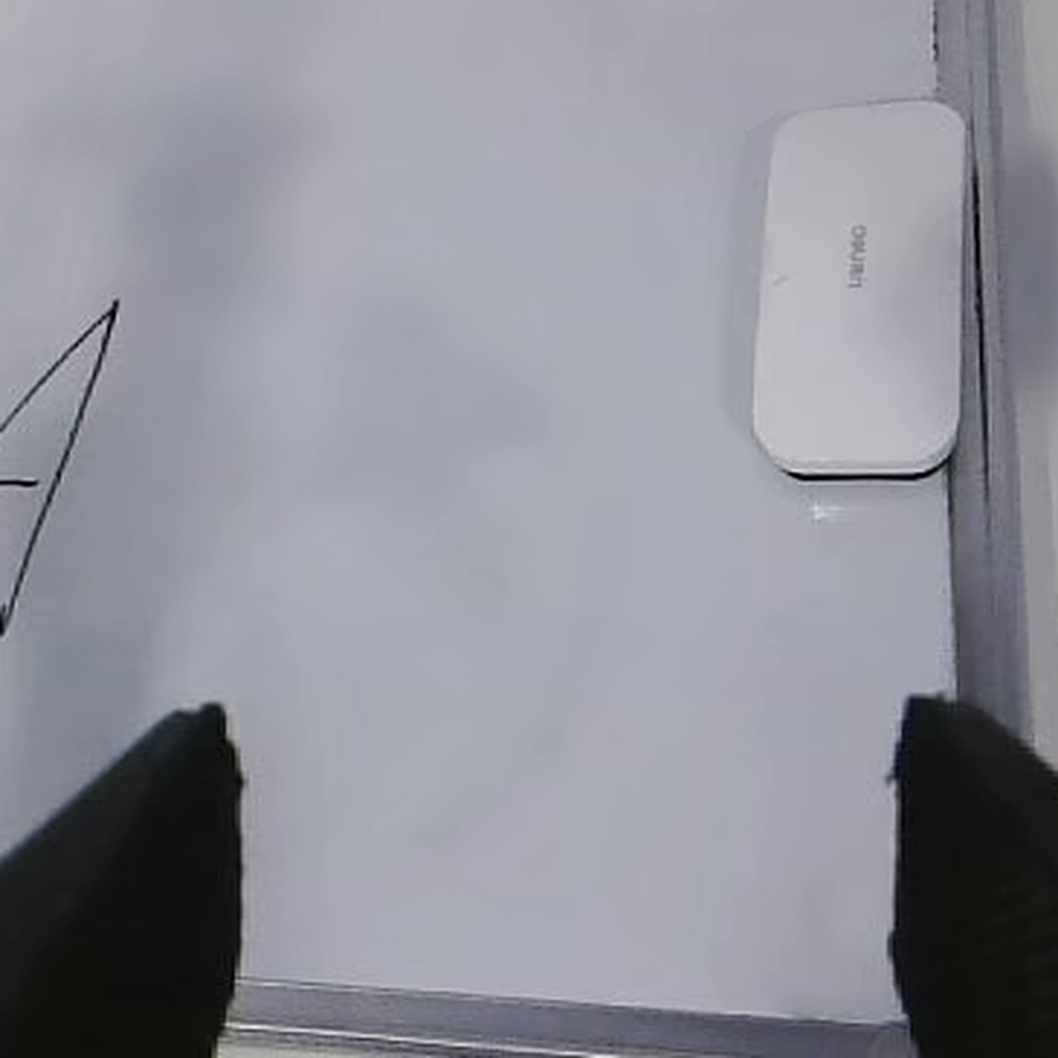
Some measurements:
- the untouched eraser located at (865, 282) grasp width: 63mm
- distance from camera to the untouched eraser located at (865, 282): 441mm
